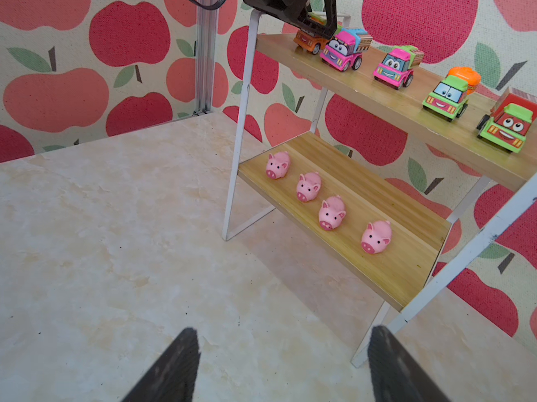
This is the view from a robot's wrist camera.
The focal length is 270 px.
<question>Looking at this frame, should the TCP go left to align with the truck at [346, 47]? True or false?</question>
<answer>False</answer>
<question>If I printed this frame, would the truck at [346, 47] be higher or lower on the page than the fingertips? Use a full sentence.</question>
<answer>In the frame, the truck at [346, 47] appears higher than the fingertips.</answer>
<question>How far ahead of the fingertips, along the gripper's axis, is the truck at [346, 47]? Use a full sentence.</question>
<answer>In the gripper's forward direction, the gap from the tips to the truck at [346, 47] measures 23.1 cm.</answer>
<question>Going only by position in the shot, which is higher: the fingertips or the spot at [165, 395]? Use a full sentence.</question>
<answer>In the shot, the fingertips appear higher than the spot at [165, 395].</answer>
